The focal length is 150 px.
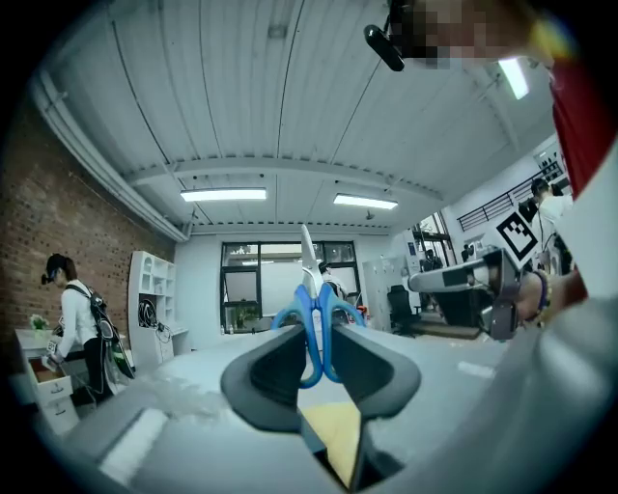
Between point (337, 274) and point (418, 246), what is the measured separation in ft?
11.71

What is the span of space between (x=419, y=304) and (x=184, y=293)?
5510 millimetres

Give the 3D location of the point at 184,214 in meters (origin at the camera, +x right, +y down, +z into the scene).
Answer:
(-2.625, -0.732, 2.359)

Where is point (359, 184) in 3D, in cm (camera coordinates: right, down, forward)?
(77.4, -110.3, 225.4)

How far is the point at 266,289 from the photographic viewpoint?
3.20m

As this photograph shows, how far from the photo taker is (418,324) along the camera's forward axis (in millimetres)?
2539

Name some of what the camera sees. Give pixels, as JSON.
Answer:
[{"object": "scissors", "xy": [317, 323]}]

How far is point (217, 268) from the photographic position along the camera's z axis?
2875 millimetres

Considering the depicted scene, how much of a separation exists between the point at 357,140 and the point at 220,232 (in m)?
3.16

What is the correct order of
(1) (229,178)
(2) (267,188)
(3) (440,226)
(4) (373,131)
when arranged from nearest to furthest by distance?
(4) (373,131) → (1) (229,178) → (2) (267,188) → (3) (440,226)

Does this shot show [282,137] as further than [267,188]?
No

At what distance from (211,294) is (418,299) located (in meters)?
4.87

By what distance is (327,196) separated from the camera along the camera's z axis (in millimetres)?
2518

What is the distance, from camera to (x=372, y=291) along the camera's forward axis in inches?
127.55

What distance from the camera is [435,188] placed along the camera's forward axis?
2.29m

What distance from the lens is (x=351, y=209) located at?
9.922 ft

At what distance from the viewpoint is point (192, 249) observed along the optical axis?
2776mm

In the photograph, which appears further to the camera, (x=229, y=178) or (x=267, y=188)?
(x=267, y=188)
